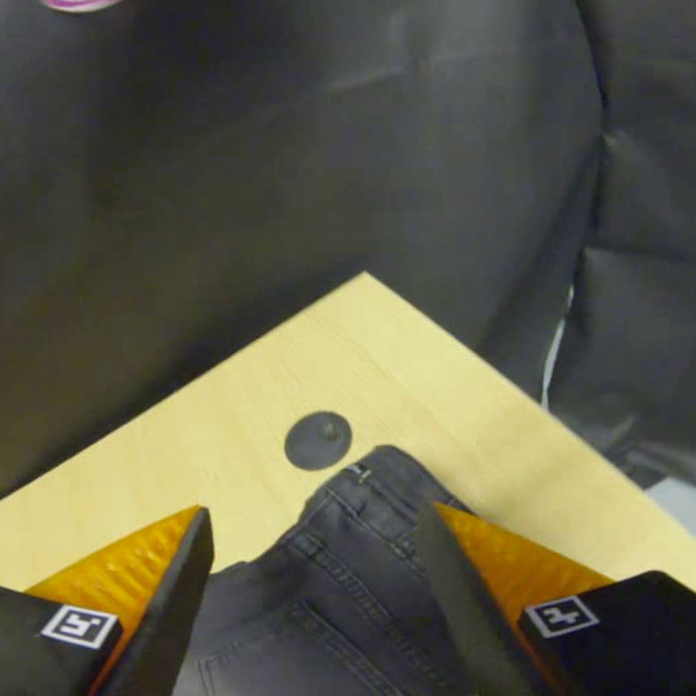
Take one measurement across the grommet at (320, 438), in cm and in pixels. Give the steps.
True span ≈ 5.7 cm
Opposite edges: (286, 456), (349, 425)
Apparent span = √((349 − 286)² + (456 − 425)²) = 70 px
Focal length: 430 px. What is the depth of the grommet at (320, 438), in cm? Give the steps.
Distance from the camera = focal length × true span ÷ apparent span = 430 × 5.7 ÷ 70 = 35.0 cm
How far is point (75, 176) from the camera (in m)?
0.266
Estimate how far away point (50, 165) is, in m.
0.249
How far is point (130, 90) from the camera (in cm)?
24.6
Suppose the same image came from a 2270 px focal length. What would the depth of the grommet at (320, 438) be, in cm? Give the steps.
Distance from the camera = focal length × true span ÷ apparent span = 2270 × 5.7 ÷ 70 = 184.8 cm
